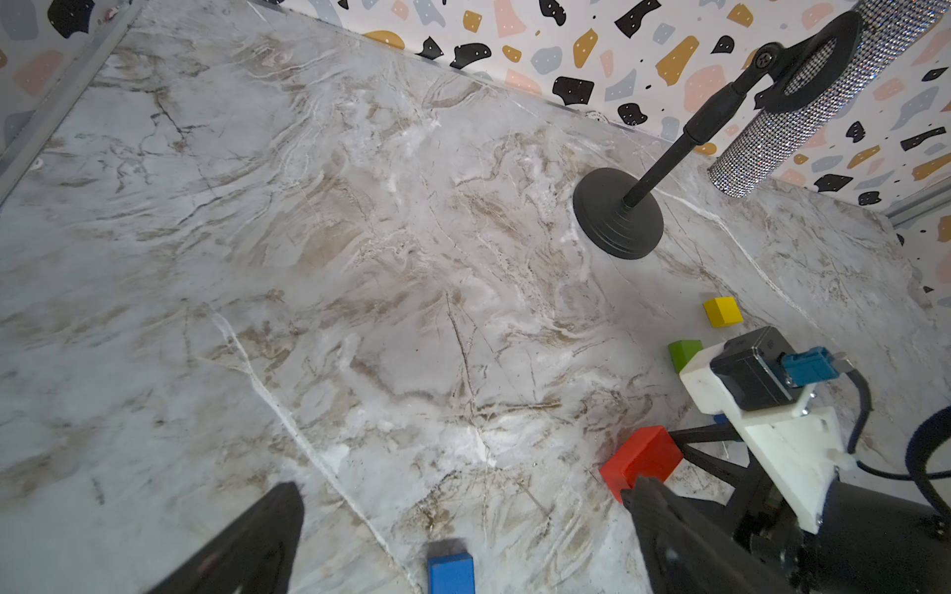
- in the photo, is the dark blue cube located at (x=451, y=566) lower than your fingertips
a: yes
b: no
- a: yes
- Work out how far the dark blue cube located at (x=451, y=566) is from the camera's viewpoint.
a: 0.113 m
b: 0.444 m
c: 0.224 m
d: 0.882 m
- c: 0.224 m
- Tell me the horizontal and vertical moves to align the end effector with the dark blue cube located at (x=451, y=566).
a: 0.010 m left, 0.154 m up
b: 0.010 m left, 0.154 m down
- b: 0.010 m left, 0.154 m down
